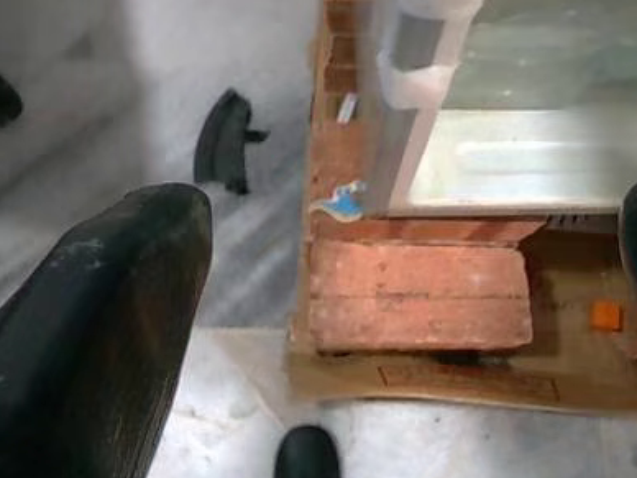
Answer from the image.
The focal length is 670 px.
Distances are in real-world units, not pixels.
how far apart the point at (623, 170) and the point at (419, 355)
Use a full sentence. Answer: The segment joining the point at (623, 170) and the point at (419, 355) has a length of 29.6 centimetres.
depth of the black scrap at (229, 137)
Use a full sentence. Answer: The black scrap at (229, 137) appears at a camera distance of 78.2 centimetres.
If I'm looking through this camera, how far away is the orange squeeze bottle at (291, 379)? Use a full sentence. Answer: I don't see the orange squeeze bottle anywhere in the frame.
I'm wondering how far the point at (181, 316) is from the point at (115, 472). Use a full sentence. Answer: A straight line from the point at (115, 472) to the point at (181, 316) would be 2.3 centimetres long.
